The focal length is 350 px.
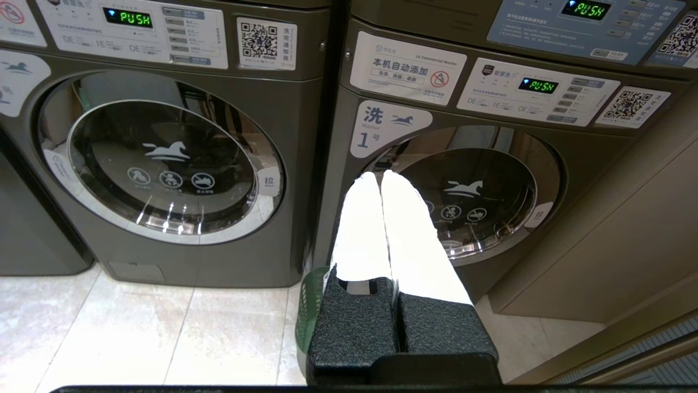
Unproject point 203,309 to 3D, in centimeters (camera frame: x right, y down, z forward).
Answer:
(-50.7, 38.5, 122.6)

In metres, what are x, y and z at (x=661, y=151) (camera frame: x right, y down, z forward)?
(0.709, -0.105, 0.814)

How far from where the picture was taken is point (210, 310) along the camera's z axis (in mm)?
1229

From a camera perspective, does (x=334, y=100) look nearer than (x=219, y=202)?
Yes

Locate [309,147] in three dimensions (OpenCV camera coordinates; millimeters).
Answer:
(-96, -116, 832)

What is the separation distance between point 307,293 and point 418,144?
55.6 centimetres

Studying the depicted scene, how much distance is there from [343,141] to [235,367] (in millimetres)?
814

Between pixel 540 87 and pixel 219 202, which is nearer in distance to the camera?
pixel 540 87

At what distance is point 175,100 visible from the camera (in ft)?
2.307

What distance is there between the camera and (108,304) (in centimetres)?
118.0

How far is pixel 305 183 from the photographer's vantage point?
3.047ft

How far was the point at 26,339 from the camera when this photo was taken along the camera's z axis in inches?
42.51

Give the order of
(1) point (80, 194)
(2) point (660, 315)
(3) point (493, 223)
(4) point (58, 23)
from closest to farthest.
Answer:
(4) point (58, 23) < (2) point (660, 315) < (1) point (80, 194) < (3) point (493, 223)

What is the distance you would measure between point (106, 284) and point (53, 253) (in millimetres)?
190

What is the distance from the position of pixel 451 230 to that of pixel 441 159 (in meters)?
0.289

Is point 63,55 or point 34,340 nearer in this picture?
point 63,55

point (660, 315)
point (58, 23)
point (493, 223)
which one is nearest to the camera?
point (58, 23)

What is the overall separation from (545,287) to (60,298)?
163.7cm

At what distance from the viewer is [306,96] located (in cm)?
72.0

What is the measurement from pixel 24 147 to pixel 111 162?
0.164 metres

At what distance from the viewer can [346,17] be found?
24.37 inches

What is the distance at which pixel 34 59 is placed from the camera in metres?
0.618

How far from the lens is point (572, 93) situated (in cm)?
66.8
